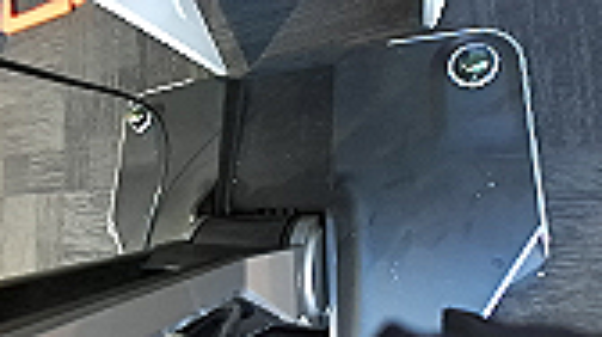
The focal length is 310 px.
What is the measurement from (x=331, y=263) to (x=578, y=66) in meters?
0.611

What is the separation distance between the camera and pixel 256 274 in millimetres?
285

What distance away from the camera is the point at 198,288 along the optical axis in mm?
224

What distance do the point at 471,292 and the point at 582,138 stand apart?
441mm

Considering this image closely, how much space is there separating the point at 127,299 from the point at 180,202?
0.371 metres

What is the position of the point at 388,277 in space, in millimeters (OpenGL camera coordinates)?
(122, -134, -392)

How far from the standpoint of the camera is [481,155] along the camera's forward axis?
0.380 meters

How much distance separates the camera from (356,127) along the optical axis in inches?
17.50

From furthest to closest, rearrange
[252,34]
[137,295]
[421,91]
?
[252,34] > [421,91] > [137,295]

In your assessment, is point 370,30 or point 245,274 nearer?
point 245,274

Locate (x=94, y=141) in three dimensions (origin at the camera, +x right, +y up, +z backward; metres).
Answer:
(-0.656, 0.099, -1.036)

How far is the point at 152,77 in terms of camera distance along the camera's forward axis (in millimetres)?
962

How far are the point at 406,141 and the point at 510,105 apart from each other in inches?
4.98

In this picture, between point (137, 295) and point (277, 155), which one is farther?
point (277, 155)

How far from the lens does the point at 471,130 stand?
15.33 inches

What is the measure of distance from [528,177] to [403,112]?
0.164 meters

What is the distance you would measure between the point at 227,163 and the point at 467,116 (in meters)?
0.364

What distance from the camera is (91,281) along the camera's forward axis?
0.244 m

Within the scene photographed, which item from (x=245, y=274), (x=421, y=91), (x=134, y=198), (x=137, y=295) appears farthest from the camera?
(x=134, y=198)

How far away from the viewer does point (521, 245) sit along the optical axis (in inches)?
13.77

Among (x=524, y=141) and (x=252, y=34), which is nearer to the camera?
(x=524, y=141)

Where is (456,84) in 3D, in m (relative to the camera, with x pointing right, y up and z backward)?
(0.214, 0.113, -0.404)

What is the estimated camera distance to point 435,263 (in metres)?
0.377
